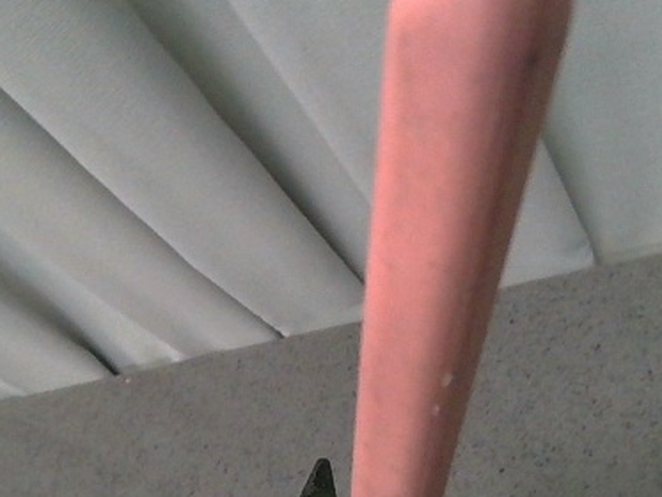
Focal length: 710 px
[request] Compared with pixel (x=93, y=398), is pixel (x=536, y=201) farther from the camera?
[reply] no
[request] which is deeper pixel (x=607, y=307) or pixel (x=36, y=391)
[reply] pixel (x=36, y=391)
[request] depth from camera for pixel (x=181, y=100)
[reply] approx. 14.6 in
